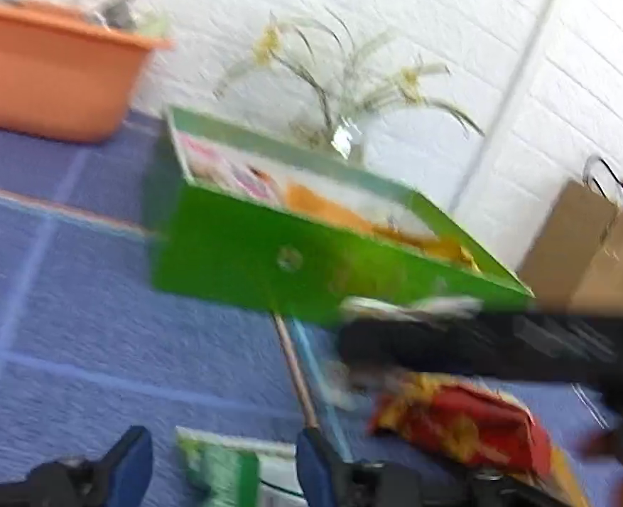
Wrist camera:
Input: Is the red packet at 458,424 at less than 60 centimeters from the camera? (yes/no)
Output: yes
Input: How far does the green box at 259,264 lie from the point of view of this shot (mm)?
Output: The camera is separated from the green box at 259,264 by 308 millimeters.
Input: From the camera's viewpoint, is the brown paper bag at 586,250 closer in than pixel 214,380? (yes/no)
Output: no
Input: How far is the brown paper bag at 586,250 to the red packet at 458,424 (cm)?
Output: Measured point to point, the brown paper bag at 586,250 and the red packet at 458,424 are 73.1 centimeters apart.
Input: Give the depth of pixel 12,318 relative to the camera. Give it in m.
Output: Pixel 12,318 has a depth from the camera of 0.220 meters.
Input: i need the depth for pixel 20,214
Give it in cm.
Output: In this image, the depth of pixel 20,214 is roughly 30.8 centimeters.
